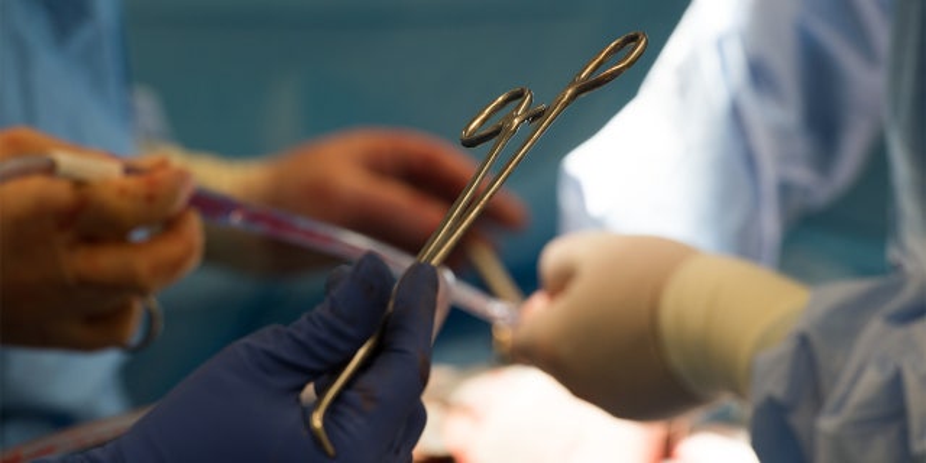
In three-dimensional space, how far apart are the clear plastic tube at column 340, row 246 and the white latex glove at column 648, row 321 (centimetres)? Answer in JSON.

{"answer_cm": 25.3}

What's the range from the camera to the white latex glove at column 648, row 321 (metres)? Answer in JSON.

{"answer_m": 0.820}

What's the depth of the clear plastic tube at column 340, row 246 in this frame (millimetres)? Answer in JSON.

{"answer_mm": 1005}

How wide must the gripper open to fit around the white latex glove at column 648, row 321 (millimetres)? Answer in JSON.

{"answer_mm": 91}

